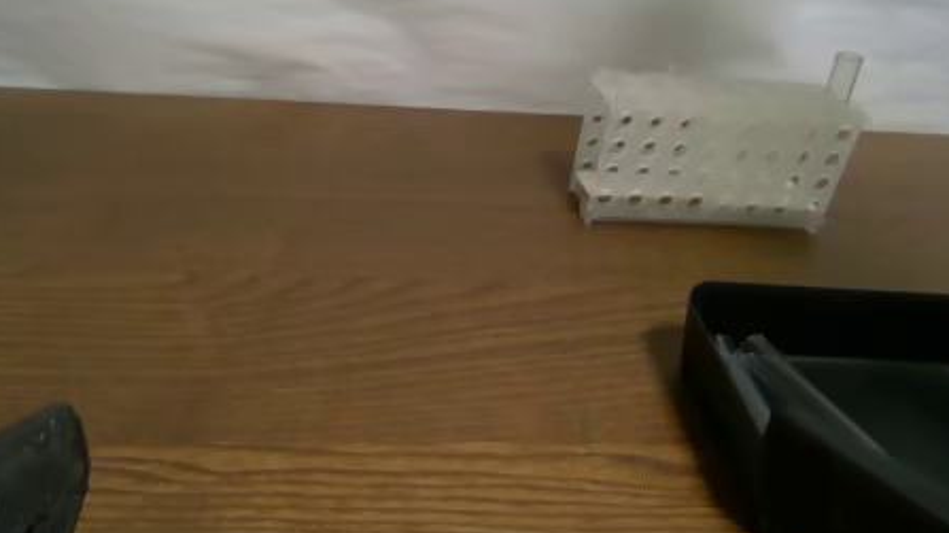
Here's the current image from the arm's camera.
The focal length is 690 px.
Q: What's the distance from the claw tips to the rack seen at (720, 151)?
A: The fingertips are 42.9cm from the rack seen at (720, 151).
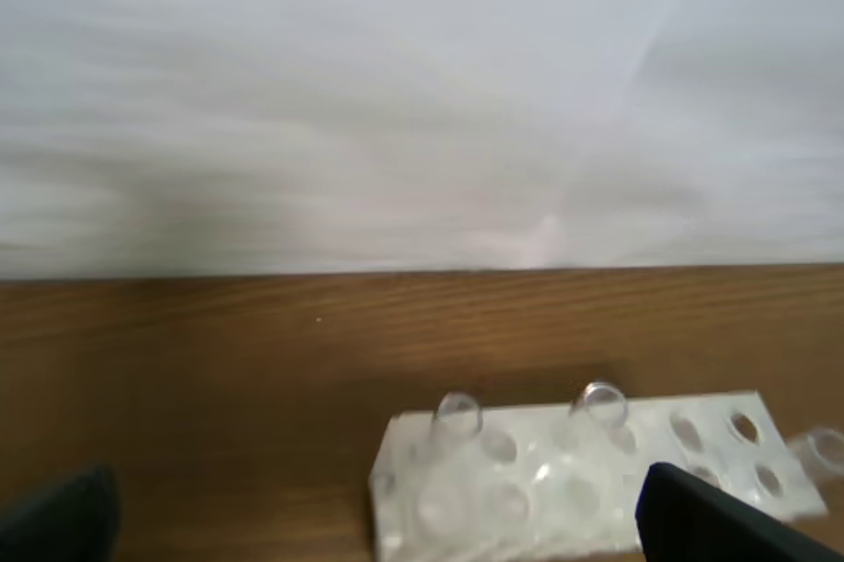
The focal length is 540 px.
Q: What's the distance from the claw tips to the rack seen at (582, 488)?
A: The fingertips are 15.4cm from the rack seen at (582, 488).
